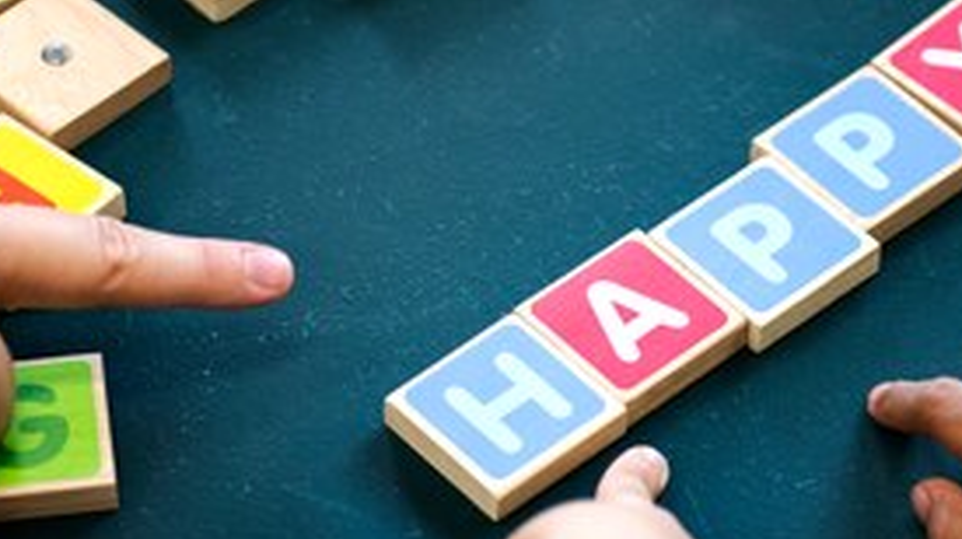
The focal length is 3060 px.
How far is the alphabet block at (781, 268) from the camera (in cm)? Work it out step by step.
Endpoints: (719, 183), (826, 308)
Physical size ≈ 3.0 cm
Apparent size = √((826 - 719)² + (308 - 183)²) = 165 px
Depth = focal length · physical size / apparent size = 3060 · 3.0 / 165 = 55.6 cm
